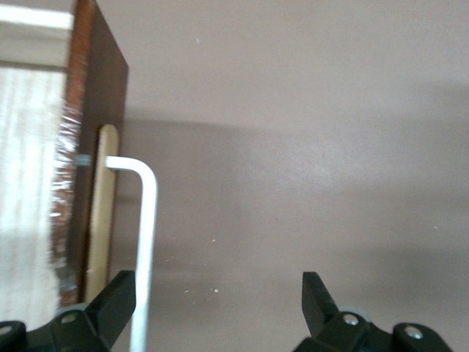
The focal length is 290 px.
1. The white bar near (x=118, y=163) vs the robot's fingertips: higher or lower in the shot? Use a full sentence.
In the shot, the white bar near (x=118, y=163) appears higher than the robot's fingertips.
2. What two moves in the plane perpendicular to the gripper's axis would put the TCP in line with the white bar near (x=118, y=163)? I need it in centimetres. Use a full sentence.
Aligning the claw with the white bar near (x=118, y=163) in the gripper frame takes 6.3 cm to the left and 7.1 cm up.
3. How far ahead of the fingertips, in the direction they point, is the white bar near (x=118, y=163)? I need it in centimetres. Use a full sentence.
The axial distance from the jaws to the white bar near (x=118, y=163) is 1.7 cm.
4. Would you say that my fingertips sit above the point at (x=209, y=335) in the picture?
Yes.
